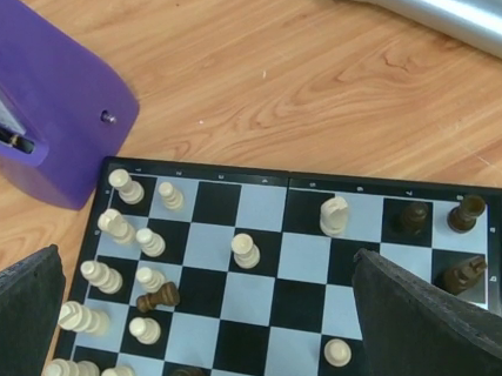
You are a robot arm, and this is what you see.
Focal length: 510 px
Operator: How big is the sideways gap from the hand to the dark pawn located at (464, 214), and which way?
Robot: right by 154 millimetres
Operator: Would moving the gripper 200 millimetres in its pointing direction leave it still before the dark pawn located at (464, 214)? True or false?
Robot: false
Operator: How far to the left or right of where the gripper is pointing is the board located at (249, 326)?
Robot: right by 25 millimetres
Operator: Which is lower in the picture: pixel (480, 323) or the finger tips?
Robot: pixel (480, 323)
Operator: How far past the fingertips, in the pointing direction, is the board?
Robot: around 62 millimetres
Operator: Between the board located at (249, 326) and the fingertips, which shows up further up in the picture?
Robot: the fingertips
